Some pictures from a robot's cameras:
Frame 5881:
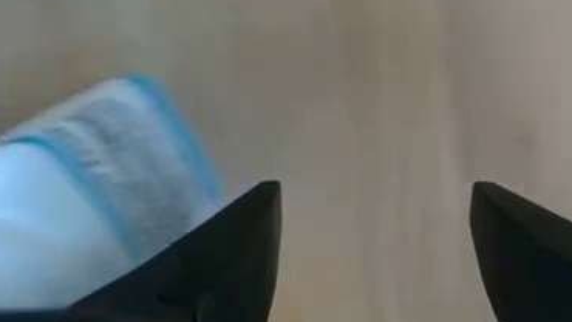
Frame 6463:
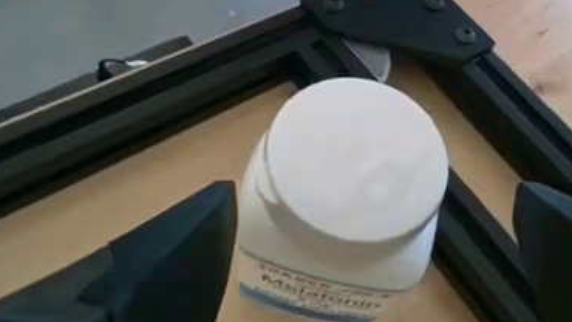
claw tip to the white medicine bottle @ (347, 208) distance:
1.4cm
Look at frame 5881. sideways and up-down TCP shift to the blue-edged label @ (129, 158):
left 5.4cm, then up 1.0cm
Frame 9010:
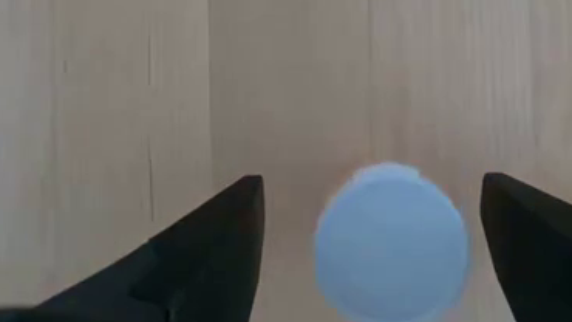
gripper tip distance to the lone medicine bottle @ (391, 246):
2.7cm
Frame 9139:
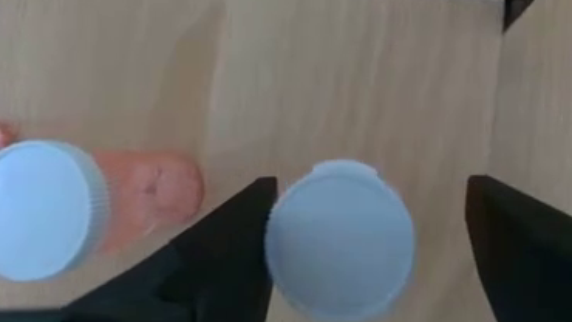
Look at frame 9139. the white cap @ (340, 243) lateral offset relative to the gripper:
left 1.0cm
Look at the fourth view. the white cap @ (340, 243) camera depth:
8.0cm
